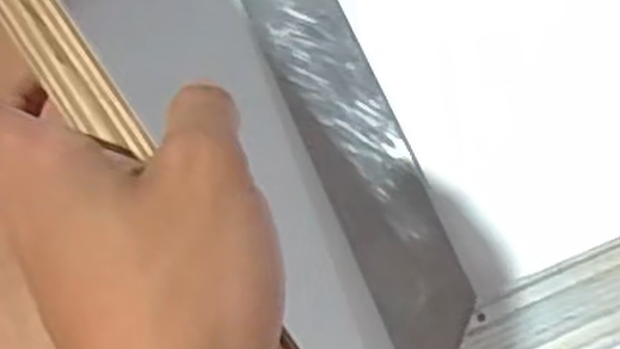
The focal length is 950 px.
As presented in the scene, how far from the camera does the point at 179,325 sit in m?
0.250

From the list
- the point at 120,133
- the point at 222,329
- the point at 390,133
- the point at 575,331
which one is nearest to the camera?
the point at 222,329

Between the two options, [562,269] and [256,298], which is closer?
[256,298]

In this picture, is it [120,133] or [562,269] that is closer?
[120,133]

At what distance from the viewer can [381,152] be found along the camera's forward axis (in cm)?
46.6

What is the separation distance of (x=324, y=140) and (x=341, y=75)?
3.7cm

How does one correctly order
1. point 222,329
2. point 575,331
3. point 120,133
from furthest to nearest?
point 575,331
point 120,133
point 222,329

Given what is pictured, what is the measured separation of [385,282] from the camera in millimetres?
445

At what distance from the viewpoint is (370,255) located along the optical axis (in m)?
0.451

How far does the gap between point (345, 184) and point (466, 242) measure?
6.5cm

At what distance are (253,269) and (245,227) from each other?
1.2 centimetres

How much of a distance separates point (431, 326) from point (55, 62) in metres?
0.210

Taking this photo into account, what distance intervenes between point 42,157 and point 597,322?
0.867 ft

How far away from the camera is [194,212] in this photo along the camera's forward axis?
10.23 inches

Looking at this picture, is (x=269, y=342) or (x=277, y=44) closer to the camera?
(x=269, y=342)

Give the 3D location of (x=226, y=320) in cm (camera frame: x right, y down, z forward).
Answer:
(-2.2, 3.9, 25.5)

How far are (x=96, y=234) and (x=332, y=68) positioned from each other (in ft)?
0.817

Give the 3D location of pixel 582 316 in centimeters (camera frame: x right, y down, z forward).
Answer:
(12.4, 6.5, 42.7)

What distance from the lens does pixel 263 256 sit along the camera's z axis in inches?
10.47

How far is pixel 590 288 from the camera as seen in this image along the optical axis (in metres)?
0.430

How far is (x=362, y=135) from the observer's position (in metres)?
0.471

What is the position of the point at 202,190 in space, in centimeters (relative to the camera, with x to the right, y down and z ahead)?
(-2.9, 0.4, 26.2)

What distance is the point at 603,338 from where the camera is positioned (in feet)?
1.386
